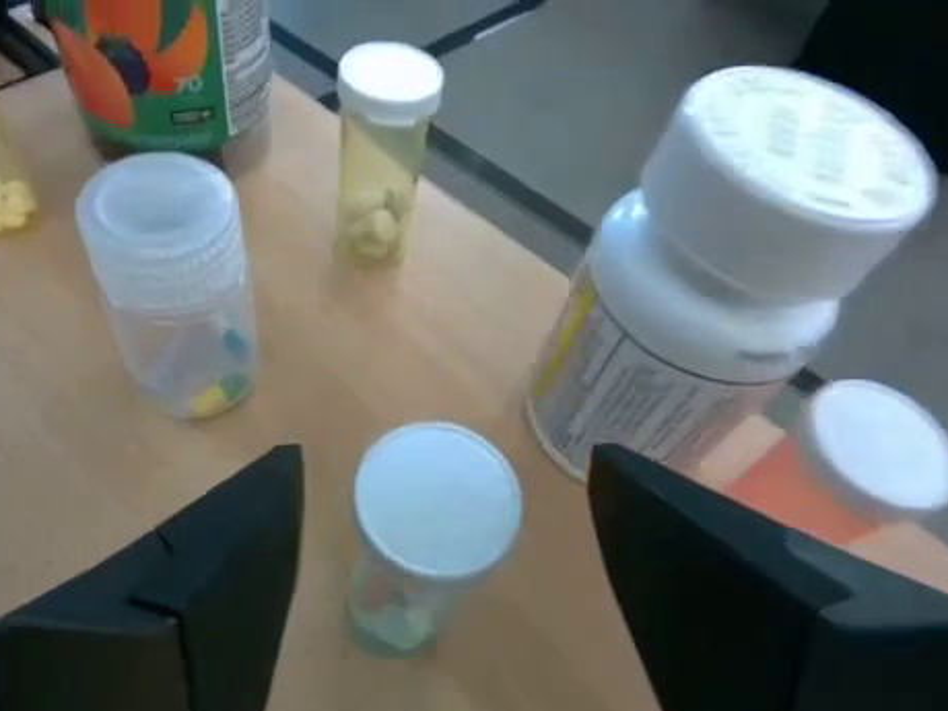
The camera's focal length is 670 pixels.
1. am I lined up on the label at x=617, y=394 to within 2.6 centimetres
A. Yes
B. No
B.
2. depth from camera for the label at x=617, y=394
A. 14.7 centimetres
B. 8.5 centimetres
A.
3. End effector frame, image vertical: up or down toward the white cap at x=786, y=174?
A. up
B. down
A.
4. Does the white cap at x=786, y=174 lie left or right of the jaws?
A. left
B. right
B.
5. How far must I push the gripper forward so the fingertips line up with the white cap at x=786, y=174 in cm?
1.7 centimetres
